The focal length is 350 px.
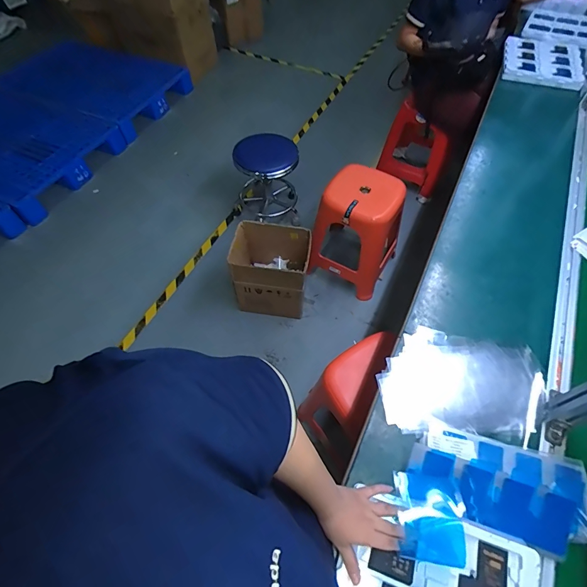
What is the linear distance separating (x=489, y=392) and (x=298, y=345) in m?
0.903

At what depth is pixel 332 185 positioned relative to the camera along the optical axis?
1.374 metres

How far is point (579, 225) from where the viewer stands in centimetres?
92.7

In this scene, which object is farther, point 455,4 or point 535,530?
point 455,4

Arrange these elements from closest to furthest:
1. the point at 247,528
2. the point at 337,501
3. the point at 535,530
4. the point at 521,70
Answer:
the point at 247,528 → the point at 337,501 → the point at 535,530 → the point at 521,70

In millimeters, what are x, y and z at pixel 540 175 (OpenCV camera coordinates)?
(964, -463, 1375)

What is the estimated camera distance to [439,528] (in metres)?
0.546

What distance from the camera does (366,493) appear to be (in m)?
0.575

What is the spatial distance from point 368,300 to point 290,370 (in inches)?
18.95

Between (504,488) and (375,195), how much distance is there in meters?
1.059

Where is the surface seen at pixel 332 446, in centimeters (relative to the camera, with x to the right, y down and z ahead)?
(14.2, 56.2, 129.2)

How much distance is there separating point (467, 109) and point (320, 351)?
1.241 metres

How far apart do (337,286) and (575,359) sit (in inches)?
39.09

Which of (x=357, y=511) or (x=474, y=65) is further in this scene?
(x=474, y=65)

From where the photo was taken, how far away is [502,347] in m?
0.751

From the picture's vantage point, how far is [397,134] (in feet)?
5.902

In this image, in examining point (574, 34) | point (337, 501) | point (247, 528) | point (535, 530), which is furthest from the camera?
point (574, 34)

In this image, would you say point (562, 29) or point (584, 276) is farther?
point (562, 29)

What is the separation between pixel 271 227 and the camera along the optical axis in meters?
1.426

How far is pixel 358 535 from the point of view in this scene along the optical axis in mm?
520

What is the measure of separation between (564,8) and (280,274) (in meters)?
1.716

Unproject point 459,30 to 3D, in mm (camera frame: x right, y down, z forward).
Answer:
(583, -923, 1236)

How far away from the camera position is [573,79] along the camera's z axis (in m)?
1.272
